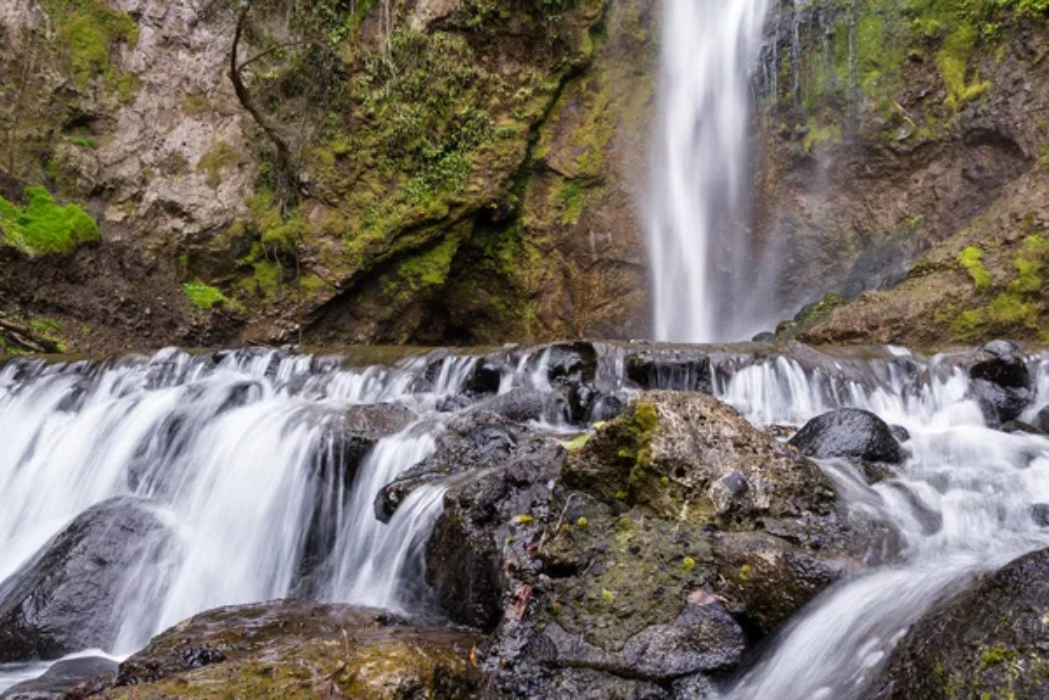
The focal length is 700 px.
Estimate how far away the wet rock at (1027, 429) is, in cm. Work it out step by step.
Edge pixels: (1000, 428), (1048, 432)
Physical span ≈ 43.3 cm
Apparent span = √((1048 − 1000)² + (432 − 428)²) = 48 px
Depth = focal length × physical span ÷ apparent span = 700 × 43.3 ÷ 48 = 631.5 cm
